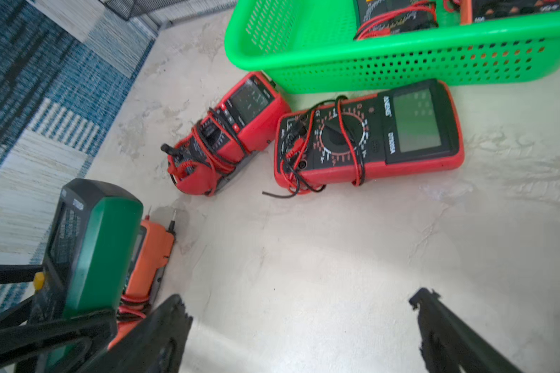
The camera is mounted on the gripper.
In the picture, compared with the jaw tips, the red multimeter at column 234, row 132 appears higher.
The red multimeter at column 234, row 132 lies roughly 0.24 m from the fingertips.
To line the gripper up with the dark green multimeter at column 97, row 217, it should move 0.11 m left and 0.01 m up.
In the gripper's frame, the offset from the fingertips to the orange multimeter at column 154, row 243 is 0.19 m left, 0.13 m down and 0.18 m forward.
